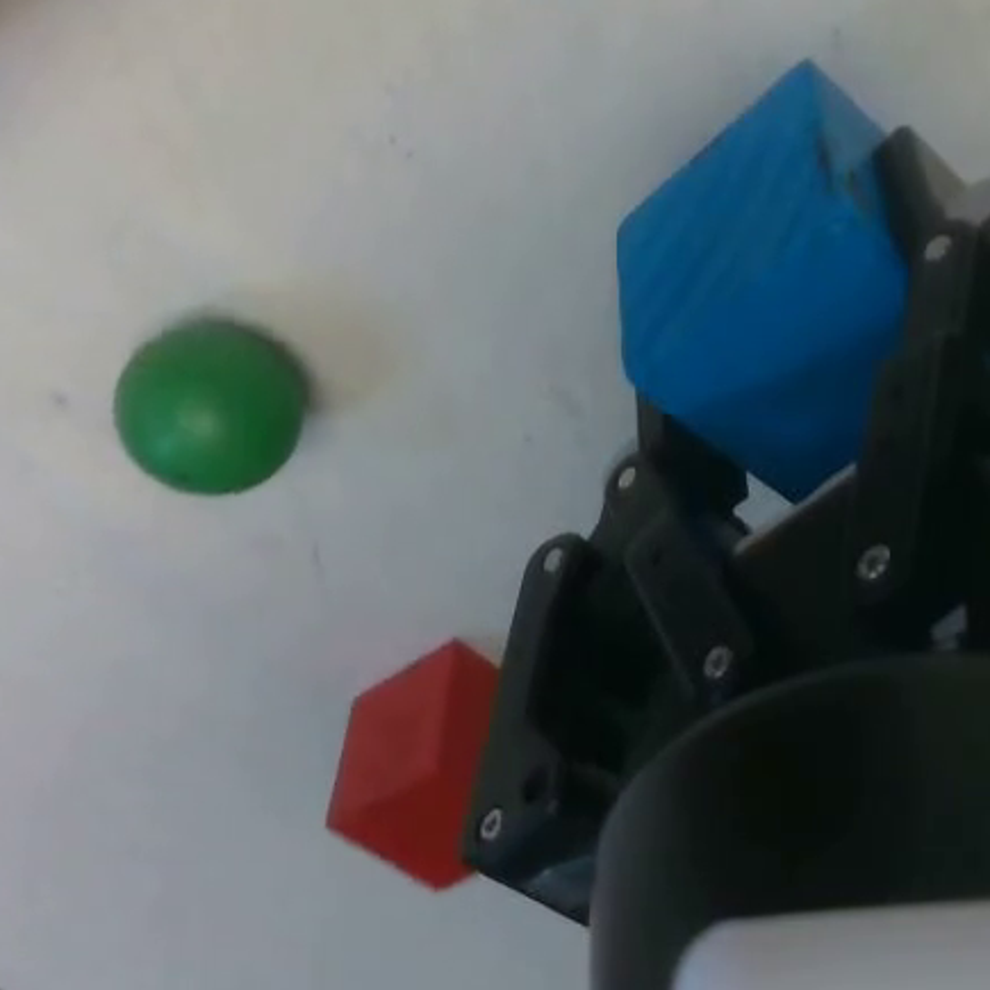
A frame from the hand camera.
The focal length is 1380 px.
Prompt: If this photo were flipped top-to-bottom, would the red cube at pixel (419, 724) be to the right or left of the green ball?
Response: right

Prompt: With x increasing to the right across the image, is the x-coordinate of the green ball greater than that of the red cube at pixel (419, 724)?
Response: no

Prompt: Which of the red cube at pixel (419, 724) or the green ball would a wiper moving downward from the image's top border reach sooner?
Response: the green ball

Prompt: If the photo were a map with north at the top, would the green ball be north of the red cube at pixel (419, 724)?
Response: yes

